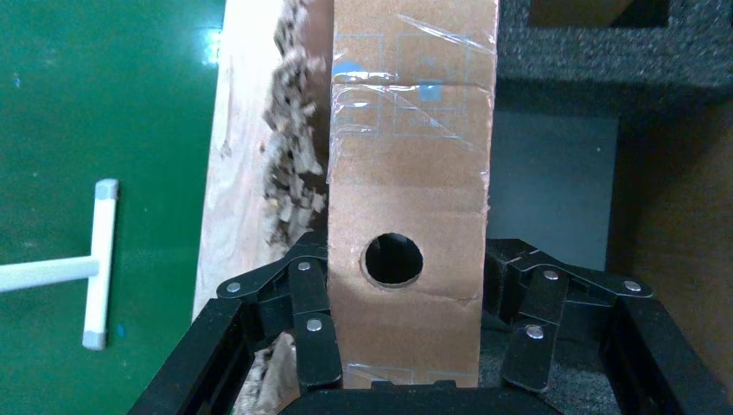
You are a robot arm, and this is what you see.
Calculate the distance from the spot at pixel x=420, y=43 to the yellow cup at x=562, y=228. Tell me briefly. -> This photo doesn't show any yellow cup.
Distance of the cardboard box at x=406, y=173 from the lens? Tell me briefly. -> Its depth is about 12.7cm.
